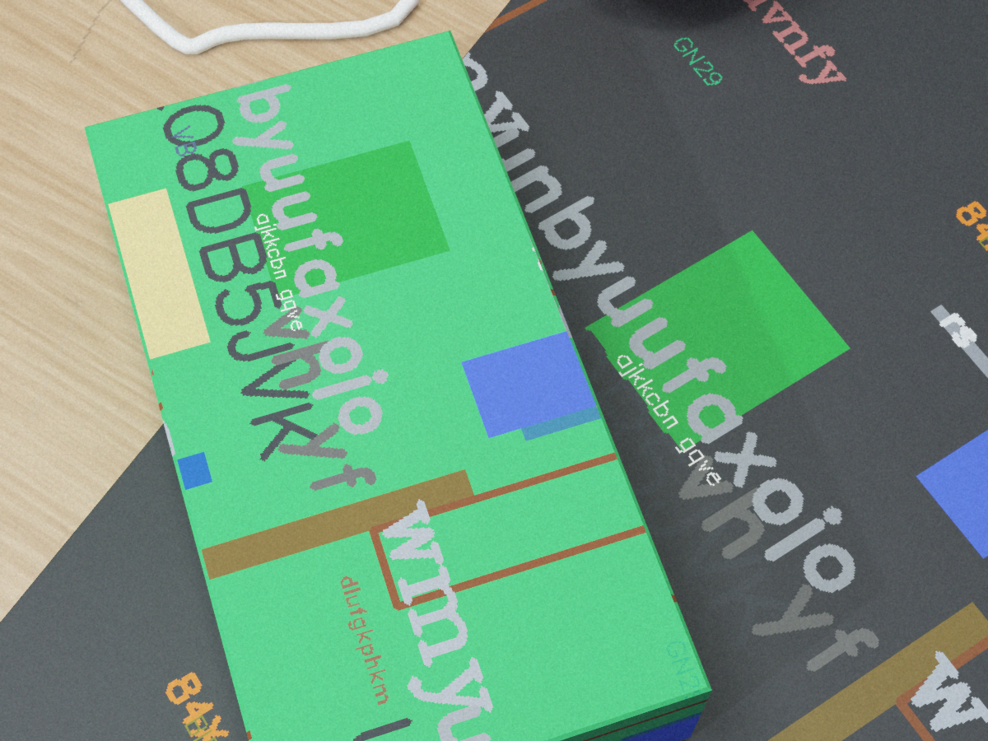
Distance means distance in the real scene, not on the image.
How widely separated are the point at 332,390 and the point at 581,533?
6.2cm

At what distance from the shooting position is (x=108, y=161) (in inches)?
15.05

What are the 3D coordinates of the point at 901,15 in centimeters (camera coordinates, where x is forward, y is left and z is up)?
(45.2, -11.1, 9.7)

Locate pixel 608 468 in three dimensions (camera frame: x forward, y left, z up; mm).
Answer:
(349, -24, -21)

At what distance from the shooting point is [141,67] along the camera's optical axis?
44.3 centimetres

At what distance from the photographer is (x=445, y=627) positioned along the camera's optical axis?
334 millimetres

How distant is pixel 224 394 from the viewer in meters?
0.356

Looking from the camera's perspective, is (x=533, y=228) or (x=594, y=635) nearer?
(x=594, y=635)

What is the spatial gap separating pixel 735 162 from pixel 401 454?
13.6 centimetres

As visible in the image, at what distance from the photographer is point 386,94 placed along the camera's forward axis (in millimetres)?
391

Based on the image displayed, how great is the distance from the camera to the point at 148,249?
1.221ft

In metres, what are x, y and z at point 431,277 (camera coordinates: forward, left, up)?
(0.369, 0.014, 0.021)

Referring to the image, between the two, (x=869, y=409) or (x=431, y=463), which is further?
(x=869, y=409)

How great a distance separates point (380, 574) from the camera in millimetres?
339

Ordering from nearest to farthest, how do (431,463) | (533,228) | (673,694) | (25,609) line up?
(673,694) < (431,463) < (25,609) < (533,228)

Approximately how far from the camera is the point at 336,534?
1.124ft

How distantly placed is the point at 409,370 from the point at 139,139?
87 mm

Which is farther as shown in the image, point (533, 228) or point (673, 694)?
point (533, 228)

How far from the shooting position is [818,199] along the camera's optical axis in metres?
0.426

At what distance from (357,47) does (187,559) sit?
0.149 metres

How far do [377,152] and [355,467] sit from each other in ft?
0.258

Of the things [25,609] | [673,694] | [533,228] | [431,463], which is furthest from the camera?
[533,228]

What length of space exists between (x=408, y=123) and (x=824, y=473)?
0.420 feet
